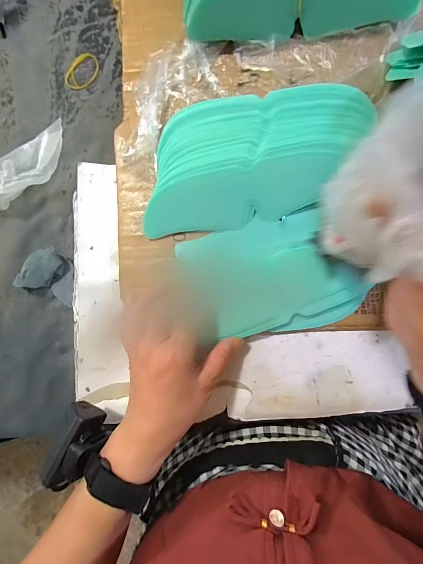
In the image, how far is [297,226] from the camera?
295 millimetres

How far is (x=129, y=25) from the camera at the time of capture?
0.336 meters

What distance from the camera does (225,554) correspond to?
0.188 metres

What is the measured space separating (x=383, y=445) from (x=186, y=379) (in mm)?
317

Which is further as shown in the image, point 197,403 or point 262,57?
point 262,57

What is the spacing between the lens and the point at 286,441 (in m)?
0.314

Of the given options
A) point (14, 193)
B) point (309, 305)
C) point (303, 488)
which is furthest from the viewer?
point (14, 193)

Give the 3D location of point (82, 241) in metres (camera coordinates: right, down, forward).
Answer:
(-0.153, -0.048, 0.333)

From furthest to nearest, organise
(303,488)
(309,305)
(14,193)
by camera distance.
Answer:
(14,193)
(309,305)
(303,488)

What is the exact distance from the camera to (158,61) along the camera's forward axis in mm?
311

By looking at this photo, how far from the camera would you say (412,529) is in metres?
0.247

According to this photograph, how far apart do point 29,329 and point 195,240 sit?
22.1 centimetres

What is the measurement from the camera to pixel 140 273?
31.2cm

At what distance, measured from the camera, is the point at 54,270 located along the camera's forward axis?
0.319 m

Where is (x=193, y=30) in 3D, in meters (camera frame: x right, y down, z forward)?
(-0.020, -0.281, 0.313)

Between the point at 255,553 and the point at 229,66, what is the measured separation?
457mm

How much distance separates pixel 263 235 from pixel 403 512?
292mm

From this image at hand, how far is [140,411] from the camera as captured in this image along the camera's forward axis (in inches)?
9.87

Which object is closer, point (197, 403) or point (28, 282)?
point (197, 403)

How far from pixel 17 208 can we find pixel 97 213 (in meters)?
0.096

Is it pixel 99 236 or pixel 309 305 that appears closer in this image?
pixel 309 305

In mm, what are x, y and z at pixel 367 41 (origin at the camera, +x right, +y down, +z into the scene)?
(177, -272, 317)

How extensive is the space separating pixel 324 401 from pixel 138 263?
9.99 inches
